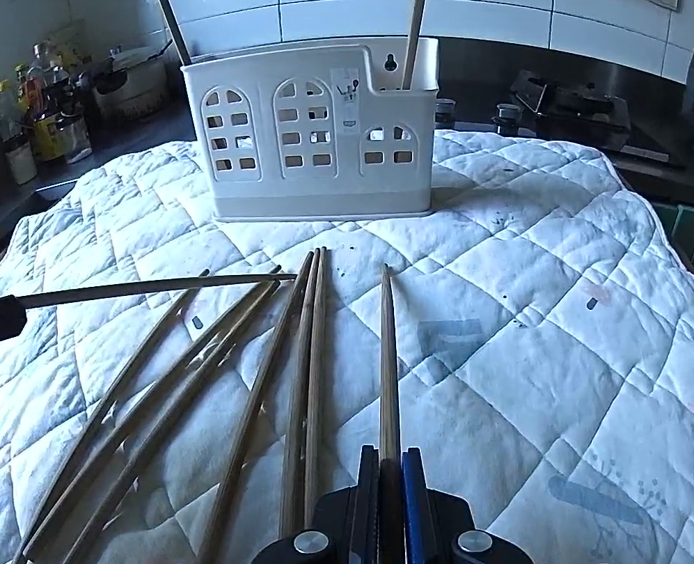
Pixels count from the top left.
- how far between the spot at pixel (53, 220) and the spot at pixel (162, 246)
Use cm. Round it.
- About 22 cm.
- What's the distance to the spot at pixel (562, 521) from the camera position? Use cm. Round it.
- About 14 cm.
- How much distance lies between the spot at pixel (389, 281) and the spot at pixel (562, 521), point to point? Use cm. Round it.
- About 18 cm.
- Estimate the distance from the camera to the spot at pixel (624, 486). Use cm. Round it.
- About 15 cm.
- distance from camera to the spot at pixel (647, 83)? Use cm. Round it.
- About 83 cm.
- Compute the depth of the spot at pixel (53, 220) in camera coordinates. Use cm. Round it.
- About 43 cm.
